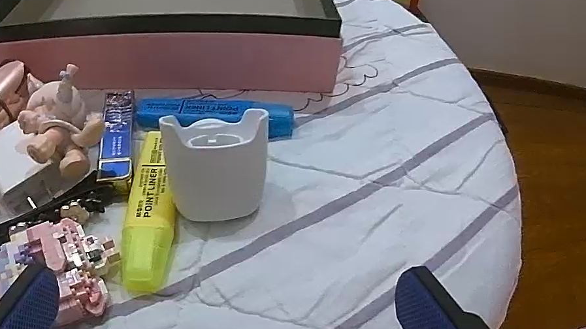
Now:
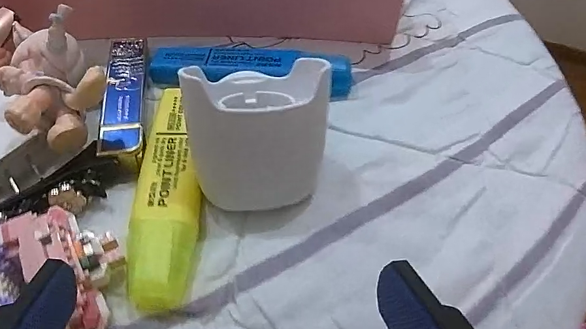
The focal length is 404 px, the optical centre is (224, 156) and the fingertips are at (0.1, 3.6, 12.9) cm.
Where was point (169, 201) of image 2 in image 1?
[152, 214]
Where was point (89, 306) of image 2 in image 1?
[94, 287]
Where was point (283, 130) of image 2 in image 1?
[234, 162]
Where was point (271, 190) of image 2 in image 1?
[225, 206]
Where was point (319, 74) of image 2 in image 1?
[258, 121]
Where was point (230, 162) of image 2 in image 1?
[196, 186]
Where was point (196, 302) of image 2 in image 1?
[172, 286]
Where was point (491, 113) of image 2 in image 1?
[413, 146]
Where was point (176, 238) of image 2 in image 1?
[157, 240]
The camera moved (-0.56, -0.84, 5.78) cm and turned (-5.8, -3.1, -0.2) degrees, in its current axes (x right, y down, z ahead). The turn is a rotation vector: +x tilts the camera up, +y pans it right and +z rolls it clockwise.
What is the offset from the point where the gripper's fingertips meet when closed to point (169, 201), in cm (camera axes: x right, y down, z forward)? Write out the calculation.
Same point in image 1: (152, 214)
Lens distortion: small
Without the rotation = (152, 214) rotated by (5.8, 3.1, 0.2) degrees = (175, 172)
Shift in y = 172 − 201 = -29 px
Pixels from centre = 172 − 156 = 16 px
Depth = (focal length × move down − pixels from centre × move ahead) ÷ shift = (404 × (-0.84) − 16 × 5.78) ÷ (-29) = (-339.36 − 92.48) ÷ (-29) = -431.84 ÷ (-29) = 14.9 cm
Right of the camera = (x − centre x) × depth ÷ focal length = (169 − 224) × 14.9 ÷ 404 = -2.0 cm
Down from the camera = (y − centre y) × depth ÷ focal length = (201 − 156) × 14.9 ÷ 404 = 1.7 cm
Offset = (right, down, depth) − fingertips = (-2.0, 1.7, 14.9) − (0.1, 3.6, 12.9) = (-2.1, -1.9, 2.0) cm
Between the fingers? no
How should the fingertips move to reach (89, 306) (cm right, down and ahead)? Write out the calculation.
Same point in image 1: (94, 287)
Lens distortion: large, but it has little effect on this depth
Without the rotation = (94, 287) rotated by (5.8, 3.1, 0.2) degrees = (120, 241)
Shift in y = 241 − 306 = -65 px
Pixels from centre = 241 − 156 = 85 px
Depth = (focal length × move down − pixels from centre × move ahead) ÷ shift = (404 × (-0.84) − 85 × 5.78) ÷ (-65) = (-339.36 − 491.3) ÷ (-65) = -830.66 ÷ (-65) = 12.8 cm
Right of the camera ≈ -4.7 cm
Down from the camera ≈ 5.2 cm
Offset = (right, down, depth) − fingertips = (-4.7, 5.2, 12.8) − (0.1, 3.6, 12.9) = (-4.8, 1.6, -0.1) cm
Between the fingers? maybe
